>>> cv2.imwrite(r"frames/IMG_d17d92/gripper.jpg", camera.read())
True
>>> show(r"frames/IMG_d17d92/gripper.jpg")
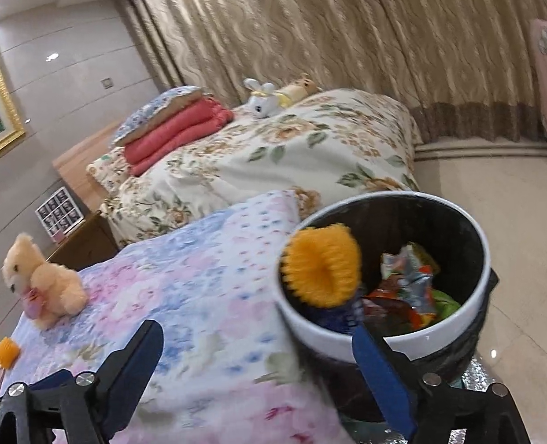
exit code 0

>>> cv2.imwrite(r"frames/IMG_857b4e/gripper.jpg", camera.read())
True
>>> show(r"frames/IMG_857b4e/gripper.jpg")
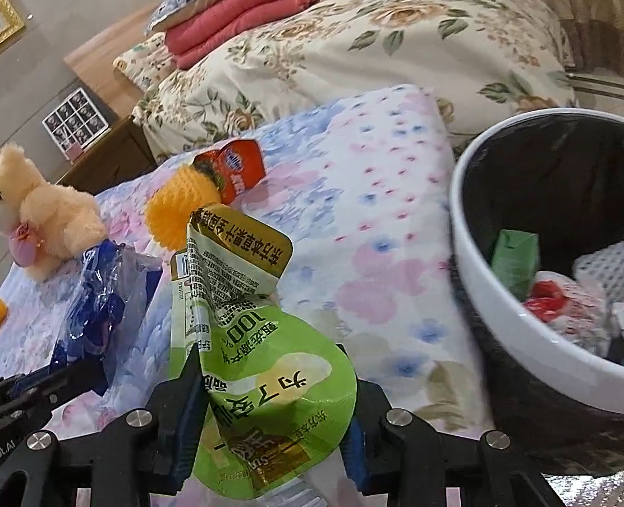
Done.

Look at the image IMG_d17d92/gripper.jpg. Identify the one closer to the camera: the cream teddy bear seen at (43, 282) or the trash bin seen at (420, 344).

The trash bin

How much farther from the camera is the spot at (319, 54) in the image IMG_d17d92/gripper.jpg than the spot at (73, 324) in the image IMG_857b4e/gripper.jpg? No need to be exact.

132cm

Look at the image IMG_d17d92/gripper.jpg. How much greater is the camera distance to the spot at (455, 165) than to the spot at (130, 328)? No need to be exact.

92cm

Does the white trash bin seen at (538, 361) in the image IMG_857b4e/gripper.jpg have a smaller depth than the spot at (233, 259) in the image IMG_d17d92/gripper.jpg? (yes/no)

Yes

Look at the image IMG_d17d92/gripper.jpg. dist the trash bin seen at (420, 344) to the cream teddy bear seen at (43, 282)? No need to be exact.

59cm

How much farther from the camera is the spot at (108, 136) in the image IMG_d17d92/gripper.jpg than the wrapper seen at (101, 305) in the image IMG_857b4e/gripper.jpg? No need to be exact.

142cm

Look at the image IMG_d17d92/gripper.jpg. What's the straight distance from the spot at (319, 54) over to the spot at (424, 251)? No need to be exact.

164cm

